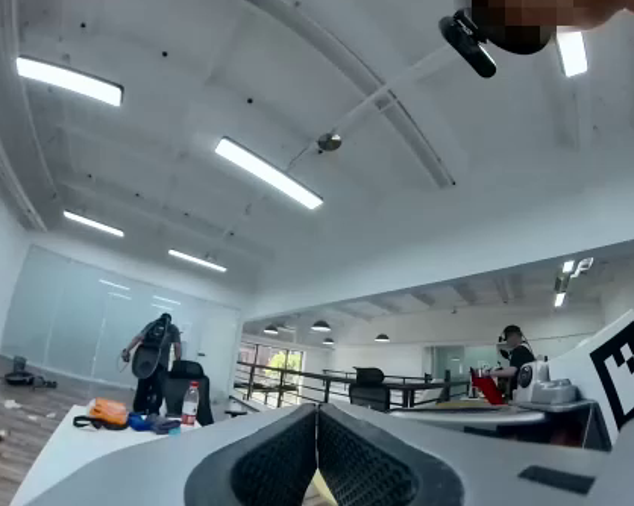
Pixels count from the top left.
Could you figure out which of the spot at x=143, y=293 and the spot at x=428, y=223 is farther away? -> The spot at x=143, y=293
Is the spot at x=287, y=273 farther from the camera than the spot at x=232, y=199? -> Yes
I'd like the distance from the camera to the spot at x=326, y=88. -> 2.23 m
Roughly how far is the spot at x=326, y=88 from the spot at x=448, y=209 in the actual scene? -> 2.03 m
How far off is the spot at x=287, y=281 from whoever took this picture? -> 4.94 m
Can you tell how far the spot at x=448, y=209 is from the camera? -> 2.76 m
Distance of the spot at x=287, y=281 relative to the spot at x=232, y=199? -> 2.03 m
